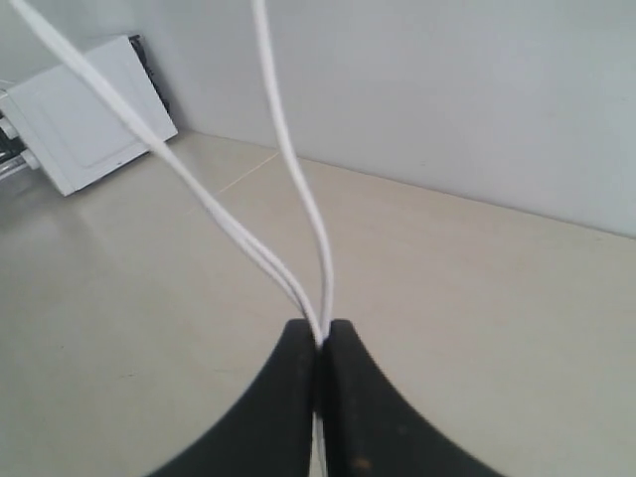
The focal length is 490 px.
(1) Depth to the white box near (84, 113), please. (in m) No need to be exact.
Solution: approximately 1.12 metres
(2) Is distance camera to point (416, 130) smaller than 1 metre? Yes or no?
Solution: yes
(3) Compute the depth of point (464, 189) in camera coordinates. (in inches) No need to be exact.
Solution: approximately 25 inches
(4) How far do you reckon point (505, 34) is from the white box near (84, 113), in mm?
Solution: approximately 958 millimetres
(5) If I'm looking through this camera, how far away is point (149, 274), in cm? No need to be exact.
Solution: approximately 74 centimetres
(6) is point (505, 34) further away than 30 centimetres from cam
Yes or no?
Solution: yes
